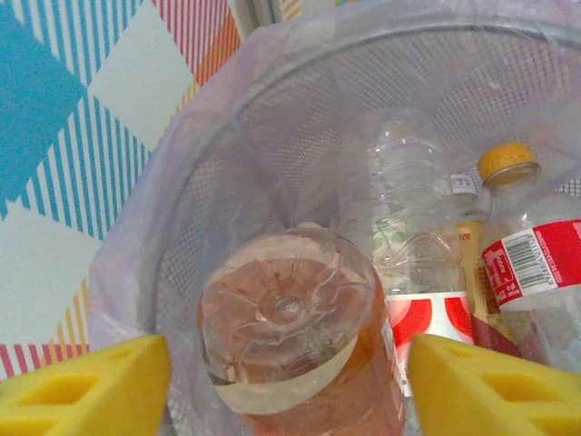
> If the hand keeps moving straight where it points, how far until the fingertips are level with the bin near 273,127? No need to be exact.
12cm
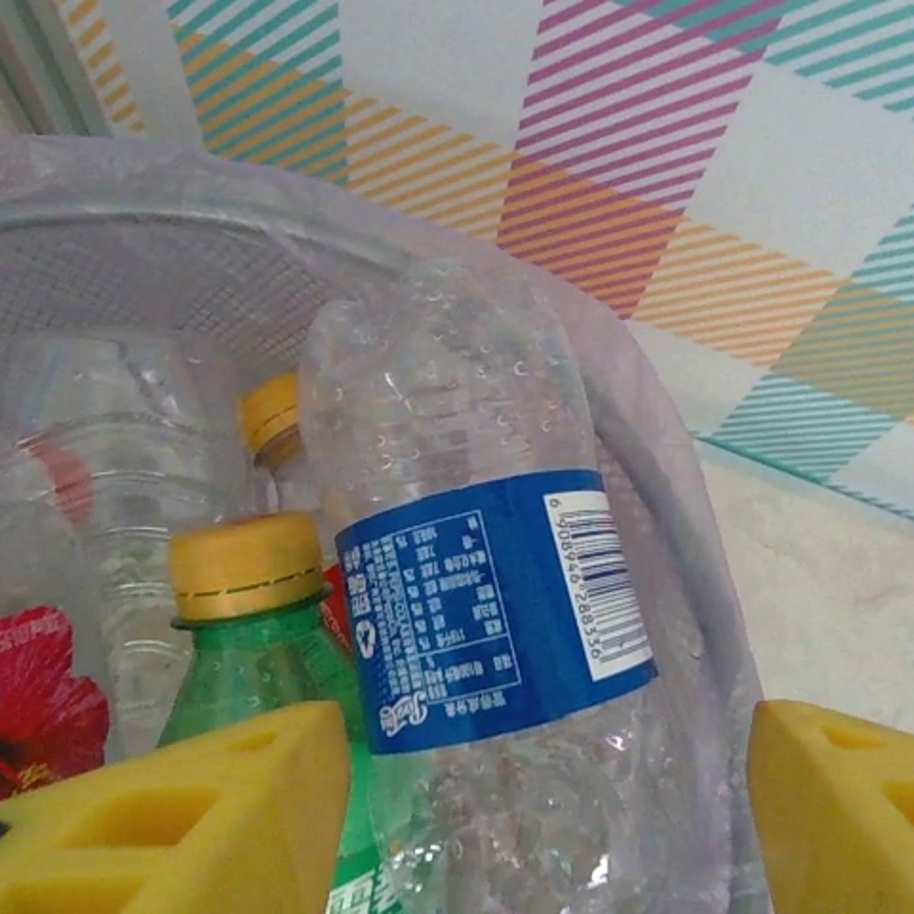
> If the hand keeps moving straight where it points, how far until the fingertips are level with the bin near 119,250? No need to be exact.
12cm
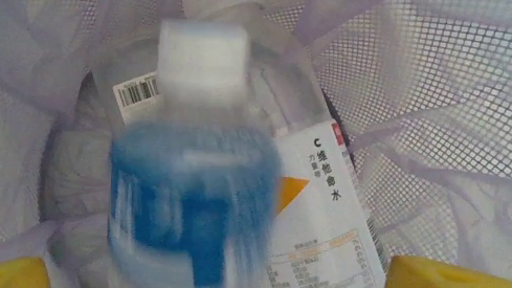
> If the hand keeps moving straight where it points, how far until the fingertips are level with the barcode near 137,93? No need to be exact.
15cm
